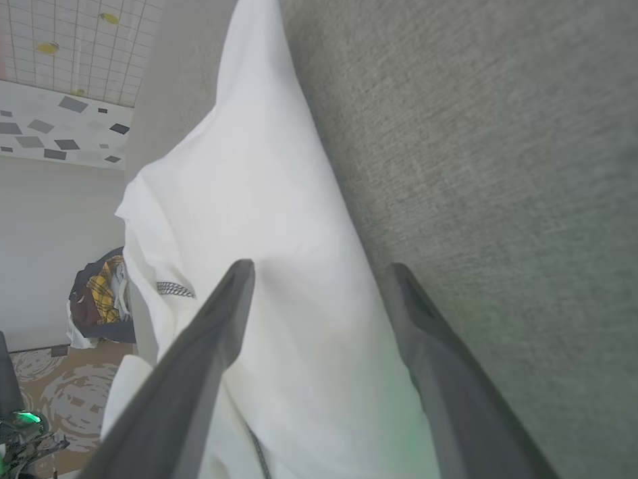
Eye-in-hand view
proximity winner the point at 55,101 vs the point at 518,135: The point at 518,135.
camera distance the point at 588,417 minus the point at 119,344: -125.9 centimetres.
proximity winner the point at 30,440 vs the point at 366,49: The point at 366,49.
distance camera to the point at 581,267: 7.8 centimetres.
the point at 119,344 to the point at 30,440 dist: 123.0 centimetres.
